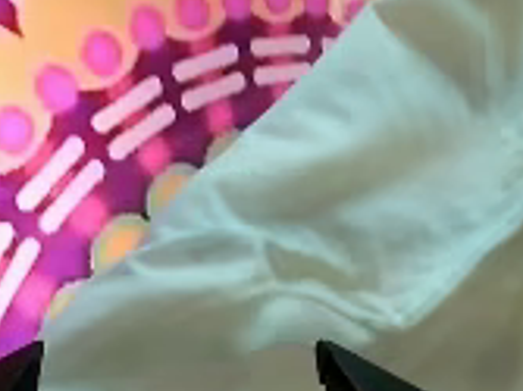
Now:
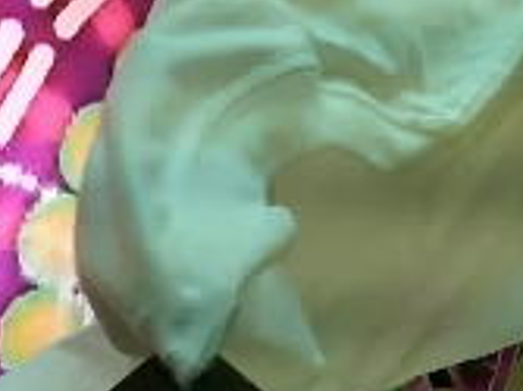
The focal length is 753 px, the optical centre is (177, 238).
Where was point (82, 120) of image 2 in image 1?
[115, 226]
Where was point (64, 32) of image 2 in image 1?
[116, 155]
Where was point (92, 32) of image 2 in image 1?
[137, 158]
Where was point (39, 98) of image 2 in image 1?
[84, 203]
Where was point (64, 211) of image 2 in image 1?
[84, 296]
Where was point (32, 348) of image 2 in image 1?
out of view
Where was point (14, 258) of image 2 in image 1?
[35, 327]
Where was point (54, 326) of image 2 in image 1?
out of view
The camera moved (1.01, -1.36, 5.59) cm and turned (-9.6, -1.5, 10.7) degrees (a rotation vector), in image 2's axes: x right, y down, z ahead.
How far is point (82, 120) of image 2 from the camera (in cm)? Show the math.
Match in image 1: (115, 226)
Lens distortion: small
Without the rotation = (115, 226) rotated by (9.6, 1.5, -10.7) degrees = (121, 109)
Disparity in x = 121 - 82 = 39 px
Pixels from centre = 121 - 177 = -56 px
Depth = (focal length * move right - pixels from centre * move ahead) / disparity = (753 * 1.01 - (-56) * 5.59) / 39 = (760.53 - (-313.04)) / 39 = 1073.57 / 39 = 27.5 cm
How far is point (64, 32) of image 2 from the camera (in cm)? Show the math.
Match in image 1: (116, 155)
Lens distortion: small
Without the rotation = (116, 155) rotated by (9.6, 1.5, -10.7) degrees = (107, 36)
Disparity in x = 107 - 64 = 43 px
Pixels from centre = 107 - 177 = -70 px
Depth = (focal length * move right - pixels from centre * move ahead) / disparity = (753 * 1.01 - (-70) * 5.59) / 43 = (760.53 - (-391.3)) / 43 = 1151.83 / 43 = 26.8 cm
